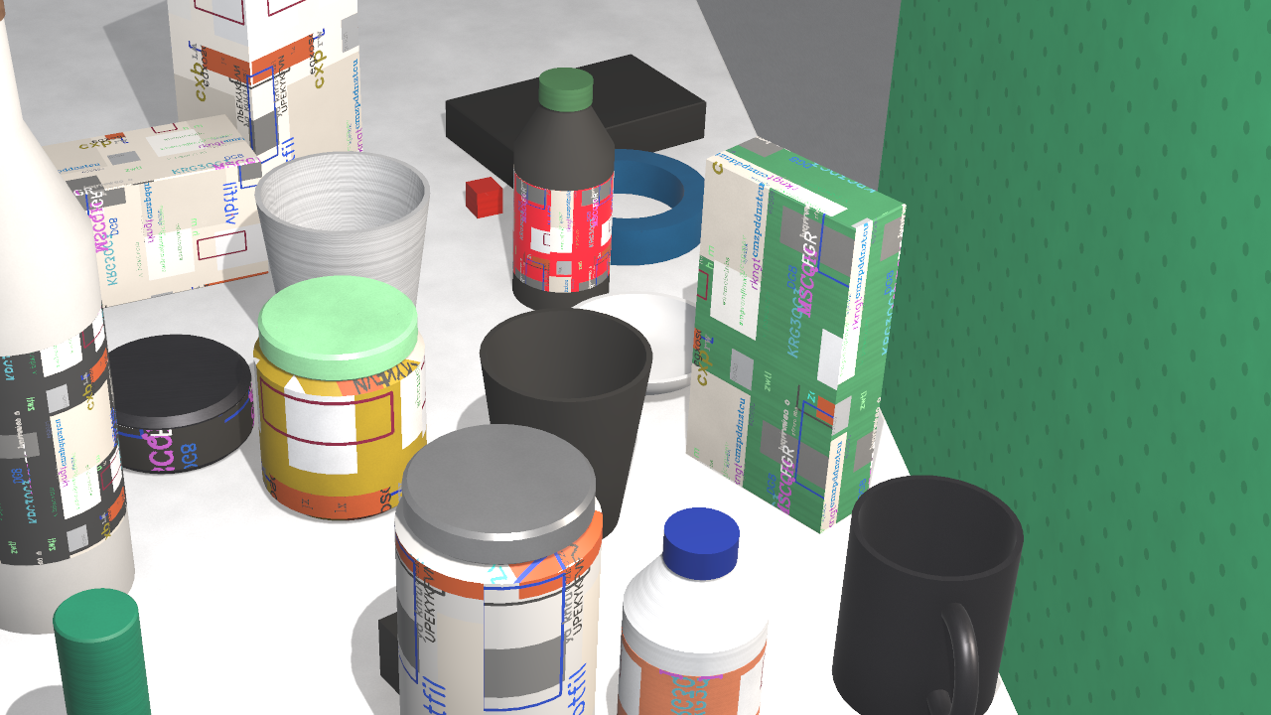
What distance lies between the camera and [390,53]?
4.701 ft

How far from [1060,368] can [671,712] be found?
0.965 meters

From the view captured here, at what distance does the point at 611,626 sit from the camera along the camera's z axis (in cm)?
91.4

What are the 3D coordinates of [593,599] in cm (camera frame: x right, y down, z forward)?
(-1.7, 9.6, 78.2)

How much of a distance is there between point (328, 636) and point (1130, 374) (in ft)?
2.733

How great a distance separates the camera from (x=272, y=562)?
0.942 metres

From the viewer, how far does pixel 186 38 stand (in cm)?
116.5

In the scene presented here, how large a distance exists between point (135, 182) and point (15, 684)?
1.097 feet

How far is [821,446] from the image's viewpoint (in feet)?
3.124

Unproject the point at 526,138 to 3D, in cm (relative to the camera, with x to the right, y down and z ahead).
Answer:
(-6.1, -12.2, 109.9)

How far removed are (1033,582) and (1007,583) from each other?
970 mm

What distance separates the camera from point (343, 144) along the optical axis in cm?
124.3

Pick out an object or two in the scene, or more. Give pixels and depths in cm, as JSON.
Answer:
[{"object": "cube", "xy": [484, 197], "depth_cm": 122.6}, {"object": "can", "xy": [180, 402], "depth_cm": 98.9}]

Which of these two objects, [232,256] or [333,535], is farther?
[232,256]

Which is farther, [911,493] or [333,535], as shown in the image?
[333,535]

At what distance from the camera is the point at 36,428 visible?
0.834m

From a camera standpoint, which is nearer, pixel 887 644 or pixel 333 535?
pixel 887 644

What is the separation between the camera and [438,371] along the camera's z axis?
1.085m
